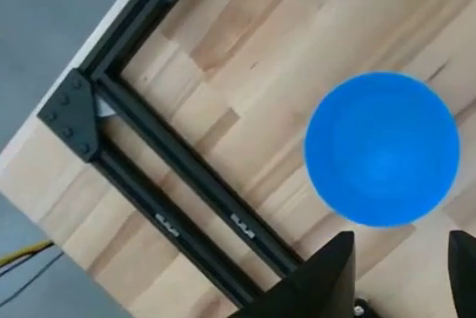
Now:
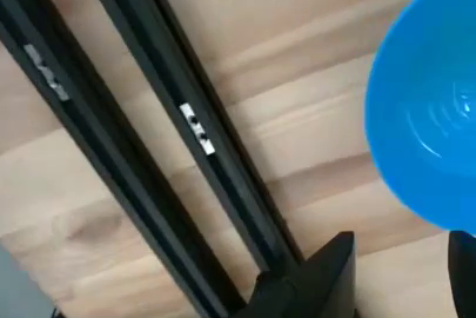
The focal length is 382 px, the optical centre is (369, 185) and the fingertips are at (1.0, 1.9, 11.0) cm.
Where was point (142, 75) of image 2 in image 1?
[210, 209]
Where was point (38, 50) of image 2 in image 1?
[161, 214]
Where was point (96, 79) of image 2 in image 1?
[188, 220]
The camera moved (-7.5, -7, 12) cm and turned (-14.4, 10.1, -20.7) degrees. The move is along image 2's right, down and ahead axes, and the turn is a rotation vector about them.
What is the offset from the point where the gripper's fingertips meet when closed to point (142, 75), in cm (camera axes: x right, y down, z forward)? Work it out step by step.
Same point in image 1: (210, 209)
Lens distortion: small
Without the rotation = (210, 209) rotated by (14.4, -10.1, 20.7) degrees = (138, 32)
Shift in y = 32 − 75 = -43 px
Pixels from centre = 32 − 185 = -153 px
Depth = (focal length × move down − pixels from centre × move ahead) ÷ shift = (382 × (-7) − (-153) × 12) ÷ (-43) = (-2674 − (-1836)) ÷ (-43) = -838 ÷ (-43) = 19.5 cm
Right of the camera = (x − centre x) × depth ÷ focal length = (142 − 369) × 19.5 ÷ 382 = -11.6 cm
Down from the camera = (y − centre y) × depth ÷ focal length = (75 − 185) × 19.5 ÷ 382 = -5.6 cm
From the fingertips = (right, down, depth) − fingertips = (-11.6, -5.6, 19.5) − (1.0, 1.9, 11.0) = (-12.6, -7.5, 8.5) cm
Between the fingers? no
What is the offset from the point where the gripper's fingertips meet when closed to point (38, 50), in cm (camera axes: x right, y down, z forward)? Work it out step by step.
Same point in image 1: (161, 214)
Lens distortion: small
Without the rotation = (161, 214) rotated by (14.4, -10.1, 20.7) degrees = (76, 14)
Shift in x = 76 − 38 = 38 px
Pixels from centre = 76 − 369 = -293 px
Depth = (focal length × move right − pixels from centre × move ahead) ÷ shift = (382 × (-7.5) − (-293) × 12) ÷ 38 = (-2865 − (-3516)) ÷ 38 = 651 ÷ 38 = 17.1 cm
Right of the camera ≈ -15.0 cm
Down from the camera ≈ -6.1 cm
From the fingertips = (right, down, depth) − fingertips = (-15.0, -6.1, 17.1) − (1.0, 1.9, 11.0) = (-16.0, -8.0, 6.1) cm
Between the fingers? no
